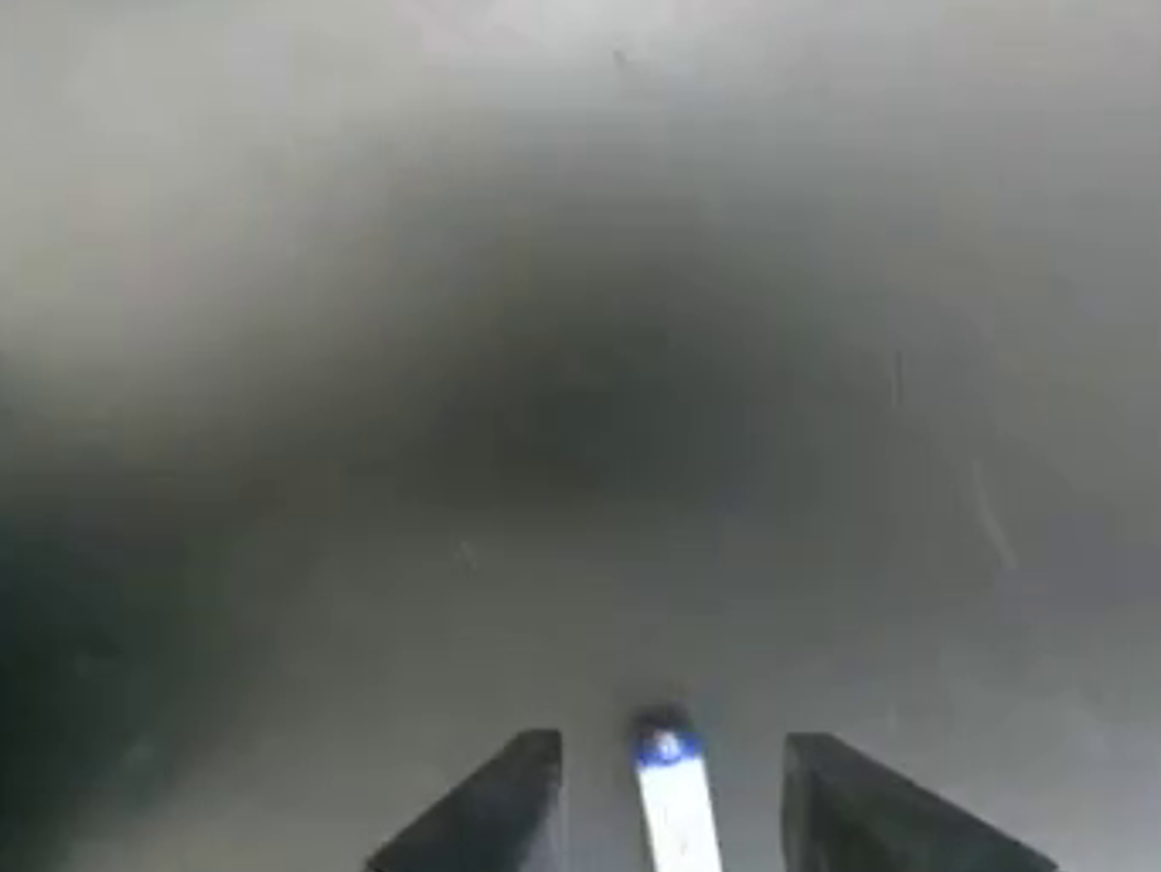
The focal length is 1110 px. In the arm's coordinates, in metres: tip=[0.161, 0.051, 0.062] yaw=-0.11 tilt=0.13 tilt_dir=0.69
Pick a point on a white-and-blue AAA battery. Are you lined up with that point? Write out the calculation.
White-and-blue AAA battery: pixel (669, 747)
Spot straight below the gripper: (601, 622)
Offset right in the picture ≈ 0.010 m
Offset up in the picture ≈ -0.019 m
Picture right, in the arm's axes = (cos(yaw), sin(yaw)) = (cos(-0.11), sin(-0.11)) = (0.994, -0.110)
Picture up, in the arm's axes = (-sin(yaw), cos(yaw)) = (0.110, 0.994)
Move = offset right · picture right + offset up · picture up = 0.010 · (0.994, -0.110) + (-0.019) · (0.110, 0.994) = (0.008, -0.020) m
New position = tip + move = (0.161, 0.051) + (0.008, -0.020) = (0.169, 0.031) m
Length of the move = √(0.008² + (-0.020)²) = 0.022 m
Lined up (within 0.02 m)? 0.022 ≥ 0.02, so no
